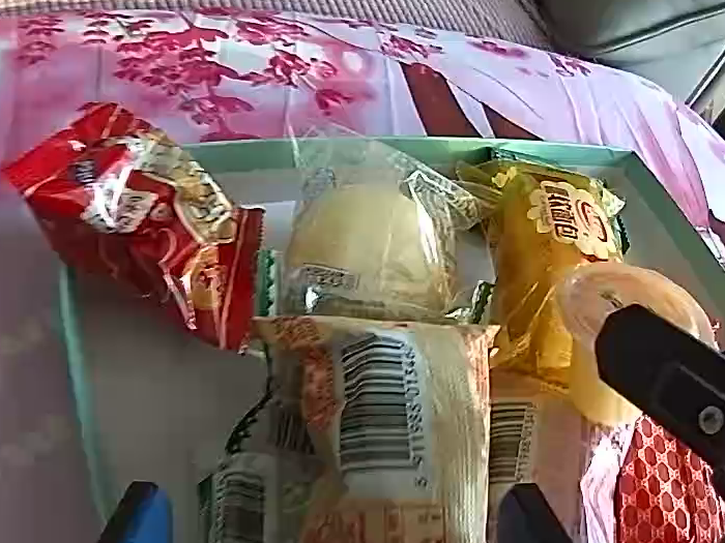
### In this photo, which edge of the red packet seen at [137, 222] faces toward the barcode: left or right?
right

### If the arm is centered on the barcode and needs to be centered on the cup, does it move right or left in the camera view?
right

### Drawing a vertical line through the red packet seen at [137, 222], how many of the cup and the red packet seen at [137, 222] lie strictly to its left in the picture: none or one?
none

